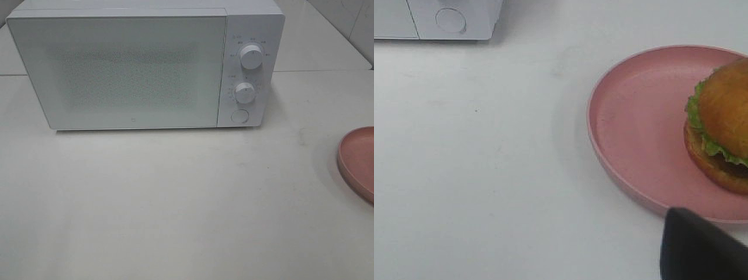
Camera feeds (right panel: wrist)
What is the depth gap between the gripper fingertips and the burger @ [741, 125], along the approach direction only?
Around 19.7cm forward.
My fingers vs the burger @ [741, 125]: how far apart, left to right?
17.8cm right to line up with the burger @ [741, 125].
